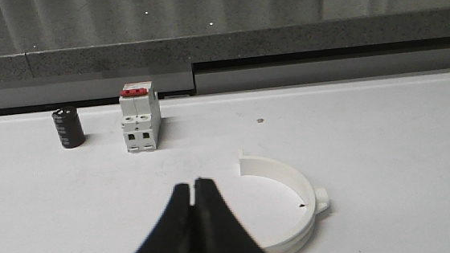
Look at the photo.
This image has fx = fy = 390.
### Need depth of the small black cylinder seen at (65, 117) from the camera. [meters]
0.489 m

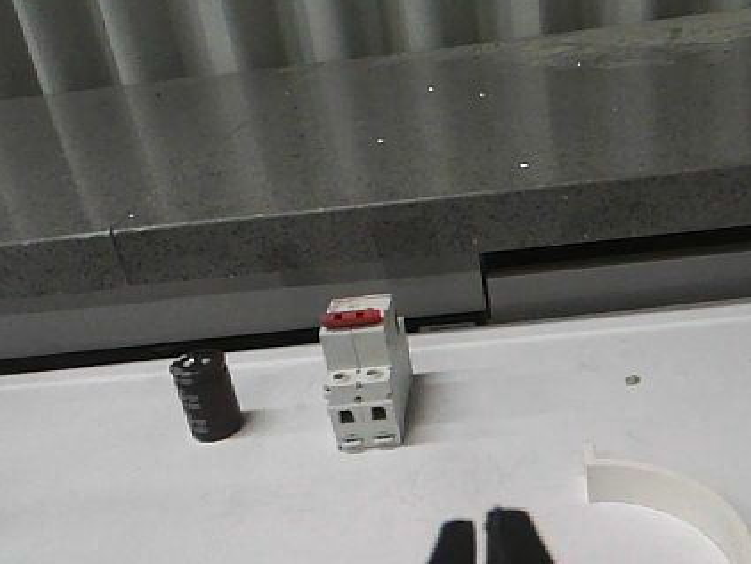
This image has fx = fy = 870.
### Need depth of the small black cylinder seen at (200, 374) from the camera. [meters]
0.487 m

